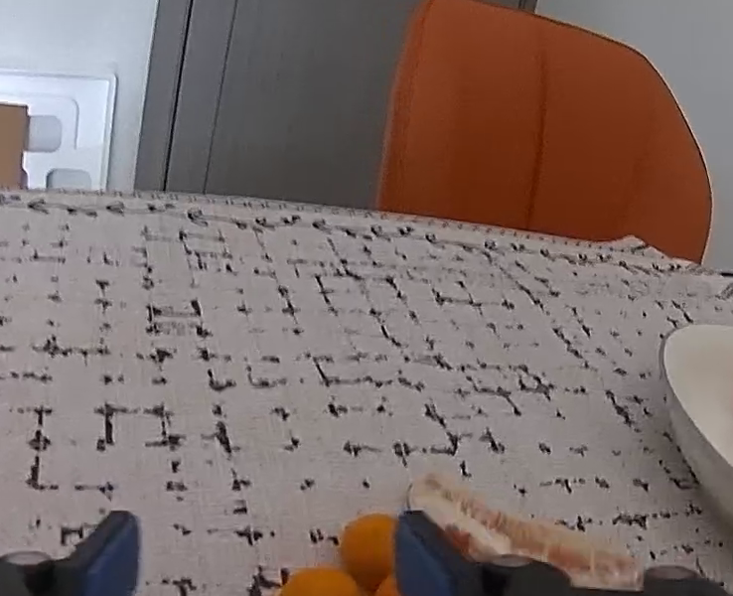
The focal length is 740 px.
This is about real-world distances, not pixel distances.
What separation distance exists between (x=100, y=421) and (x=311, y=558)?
0.092 m

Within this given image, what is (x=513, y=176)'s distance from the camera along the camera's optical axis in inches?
32.35

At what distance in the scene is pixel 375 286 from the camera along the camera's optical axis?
0.397 meters

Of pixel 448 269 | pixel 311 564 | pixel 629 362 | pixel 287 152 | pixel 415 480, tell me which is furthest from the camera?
pixel 287 152

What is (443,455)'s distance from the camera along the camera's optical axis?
28.2 cm

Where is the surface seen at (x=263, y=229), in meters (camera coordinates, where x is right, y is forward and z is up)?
(-0.061, 0.436, 0.041)

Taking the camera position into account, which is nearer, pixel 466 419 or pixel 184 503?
pixel 184 503

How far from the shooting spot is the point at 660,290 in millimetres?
517

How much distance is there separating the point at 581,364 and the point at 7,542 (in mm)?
293

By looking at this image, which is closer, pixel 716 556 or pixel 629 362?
pixel 716 556

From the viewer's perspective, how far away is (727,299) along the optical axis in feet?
1.810

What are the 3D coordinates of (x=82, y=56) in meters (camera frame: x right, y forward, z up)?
(-0.606, 1.479, 0.542)

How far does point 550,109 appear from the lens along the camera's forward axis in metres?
0.844

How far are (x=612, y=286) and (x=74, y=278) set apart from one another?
35.2 centimetres

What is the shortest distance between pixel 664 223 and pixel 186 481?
785 millimetres

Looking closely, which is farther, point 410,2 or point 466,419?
point 410,2

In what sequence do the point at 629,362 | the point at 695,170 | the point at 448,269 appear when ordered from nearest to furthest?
the point at 629,362 → the point at 448,269 → the point at 695,170

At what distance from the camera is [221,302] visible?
34.7cm

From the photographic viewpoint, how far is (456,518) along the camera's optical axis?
23.4 cm

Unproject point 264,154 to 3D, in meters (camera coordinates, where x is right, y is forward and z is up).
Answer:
(-0.233, 1.702, 0.338)

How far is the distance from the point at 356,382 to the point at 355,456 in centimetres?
4.7

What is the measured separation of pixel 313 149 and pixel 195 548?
5.202 feet

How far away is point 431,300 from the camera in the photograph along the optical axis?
400 mm
